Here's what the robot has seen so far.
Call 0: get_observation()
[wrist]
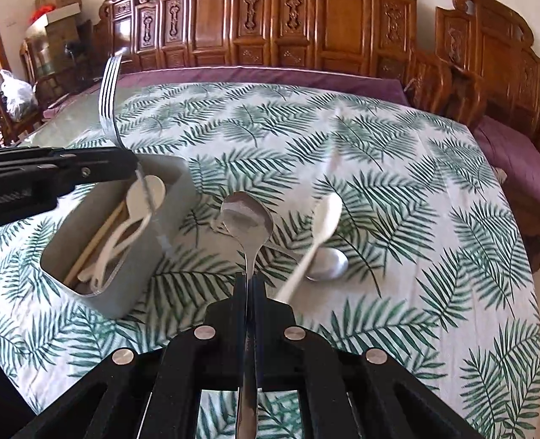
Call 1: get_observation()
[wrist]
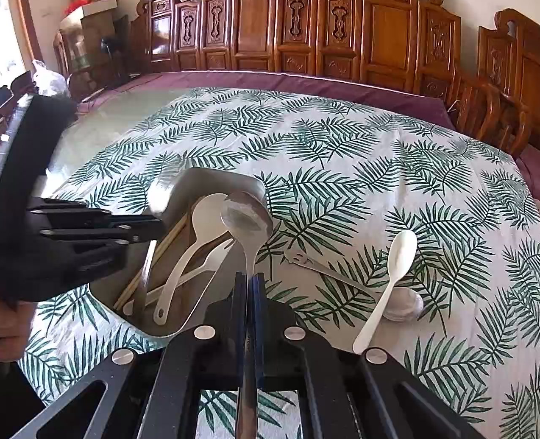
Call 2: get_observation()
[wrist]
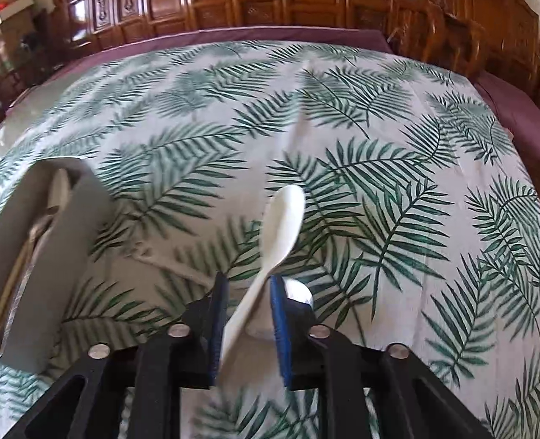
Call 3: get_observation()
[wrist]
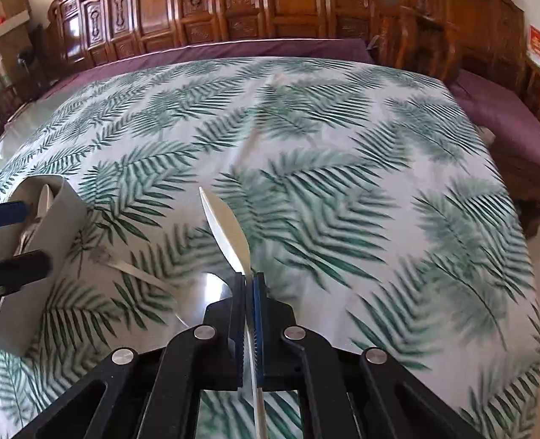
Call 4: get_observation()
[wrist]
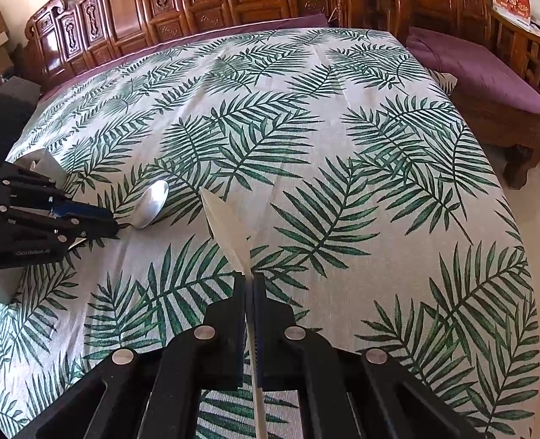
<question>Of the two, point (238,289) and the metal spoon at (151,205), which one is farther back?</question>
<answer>the metal spoon at (151,205)</answer>
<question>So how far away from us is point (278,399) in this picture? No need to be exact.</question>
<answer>around 13 centimetres</answer>
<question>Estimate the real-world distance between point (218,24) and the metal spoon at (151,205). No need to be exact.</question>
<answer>around 118 centimetres</answer>
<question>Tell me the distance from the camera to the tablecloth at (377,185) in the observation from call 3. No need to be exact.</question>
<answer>around 25 centimetres</answer>
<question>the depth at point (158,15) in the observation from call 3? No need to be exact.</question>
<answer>around 93 centimetres</answer>
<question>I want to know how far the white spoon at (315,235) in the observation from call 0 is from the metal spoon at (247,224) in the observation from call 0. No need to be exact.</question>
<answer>around 16 centimetres</answer>
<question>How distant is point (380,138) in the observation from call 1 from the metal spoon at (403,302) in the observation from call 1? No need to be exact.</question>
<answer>around 35 centimetres</answer>
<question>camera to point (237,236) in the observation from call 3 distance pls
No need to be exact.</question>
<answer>around 14 centimetres</answer>
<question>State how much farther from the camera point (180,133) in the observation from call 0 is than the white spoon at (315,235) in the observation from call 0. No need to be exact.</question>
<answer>around 17 centimetres</answer>
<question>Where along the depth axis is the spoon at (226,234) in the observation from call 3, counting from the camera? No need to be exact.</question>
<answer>around 14 centimetres</answer>
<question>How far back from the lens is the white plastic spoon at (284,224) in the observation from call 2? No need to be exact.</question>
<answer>around 19 centimetres</answer>
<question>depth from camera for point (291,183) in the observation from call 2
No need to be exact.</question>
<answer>around 23 centimetres</answer>
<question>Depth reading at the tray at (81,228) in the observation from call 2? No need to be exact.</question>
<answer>around 18 centimetres</answer>
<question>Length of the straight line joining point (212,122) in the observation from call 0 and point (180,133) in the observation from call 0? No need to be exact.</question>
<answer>around 7 centimetres</answer>
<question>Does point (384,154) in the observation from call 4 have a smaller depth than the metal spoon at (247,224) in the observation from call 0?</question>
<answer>no</answer>
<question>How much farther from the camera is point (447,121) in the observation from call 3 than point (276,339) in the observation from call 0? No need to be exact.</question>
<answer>25 centimetres</answer>
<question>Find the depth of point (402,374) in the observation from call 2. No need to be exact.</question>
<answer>around 6 centimetres</answer>
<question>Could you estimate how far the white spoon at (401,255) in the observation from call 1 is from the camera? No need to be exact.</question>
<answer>around 27 centimetres</answer>
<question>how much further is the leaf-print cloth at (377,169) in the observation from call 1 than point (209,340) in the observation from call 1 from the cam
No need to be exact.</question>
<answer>around 33 centimetres</answer>
